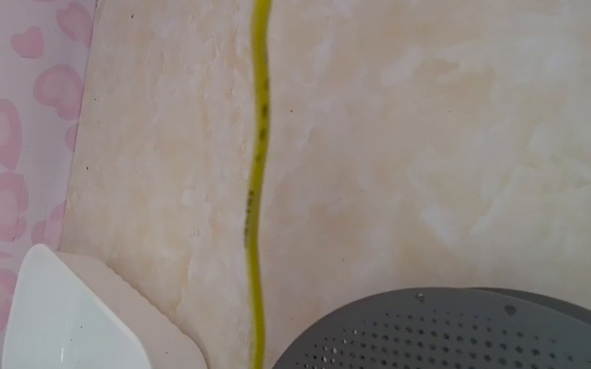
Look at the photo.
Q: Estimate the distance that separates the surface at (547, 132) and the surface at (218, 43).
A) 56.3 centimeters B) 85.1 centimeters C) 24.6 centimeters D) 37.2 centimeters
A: C
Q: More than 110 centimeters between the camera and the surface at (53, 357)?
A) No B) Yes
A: A
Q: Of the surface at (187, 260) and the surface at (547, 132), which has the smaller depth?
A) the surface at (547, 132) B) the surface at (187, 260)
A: A
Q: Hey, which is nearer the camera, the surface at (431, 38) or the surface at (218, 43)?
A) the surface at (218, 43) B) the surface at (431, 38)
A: B
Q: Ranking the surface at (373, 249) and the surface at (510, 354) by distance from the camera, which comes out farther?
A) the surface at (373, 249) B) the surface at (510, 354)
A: A
